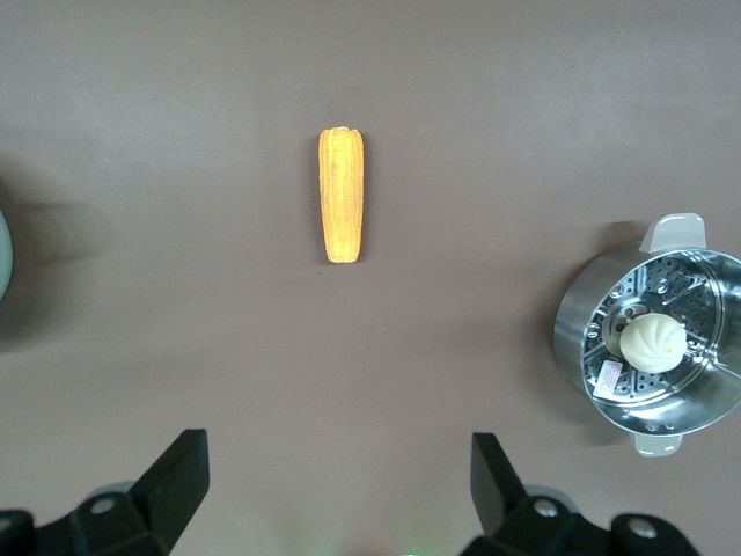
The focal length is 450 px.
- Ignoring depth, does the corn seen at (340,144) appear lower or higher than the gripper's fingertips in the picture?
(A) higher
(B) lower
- (A) higher
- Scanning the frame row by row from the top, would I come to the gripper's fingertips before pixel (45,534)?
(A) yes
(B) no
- (A) yes
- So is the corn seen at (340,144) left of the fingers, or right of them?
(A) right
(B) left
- (B) left
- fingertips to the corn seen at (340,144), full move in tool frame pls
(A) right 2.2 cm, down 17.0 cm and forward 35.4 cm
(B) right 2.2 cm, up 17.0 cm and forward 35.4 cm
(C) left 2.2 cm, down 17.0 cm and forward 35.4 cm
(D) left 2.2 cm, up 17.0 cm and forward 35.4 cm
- (D) left 2.2 cm, up 17.0 cm and forward 35.4 cm
